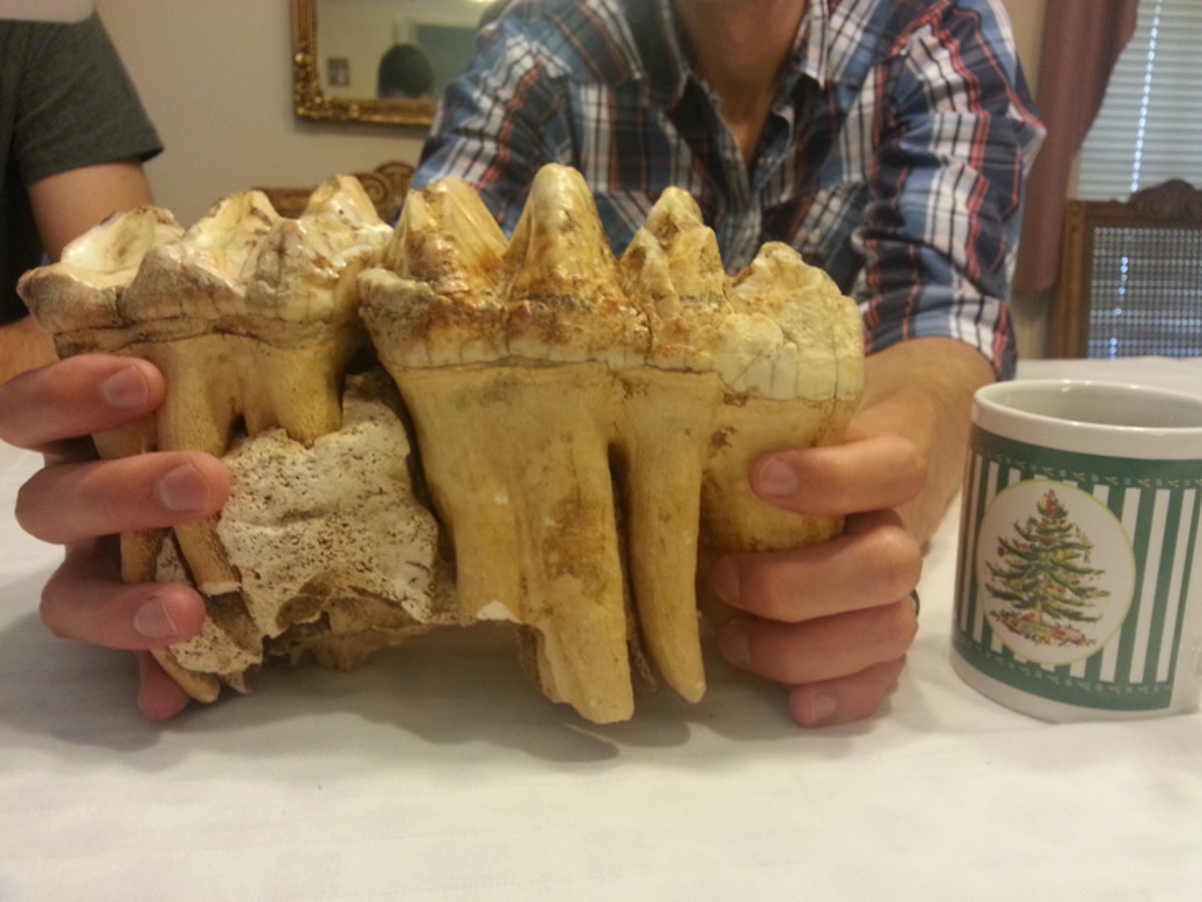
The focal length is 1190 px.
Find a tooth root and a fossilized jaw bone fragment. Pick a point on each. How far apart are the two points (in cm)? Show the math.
Tooth root: pixel (532, 516), depth: about 34.5 cm
Fossilized jaw bone fragment: pixel (497, 412), depth: about 33.7 cm
Offset across the image: about 3.1 cm
Depth offset = 34.5 - 33.7 = 0.8 cm
Distance = sqrt(offset across the image^2 + depth offset^2) = sqrt(3.1^2 + 0.8^2) = 3.2 cm
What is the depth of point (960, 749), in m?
0.356
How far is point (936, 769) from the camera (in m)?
0.347
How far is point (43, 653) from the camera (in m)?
0.406
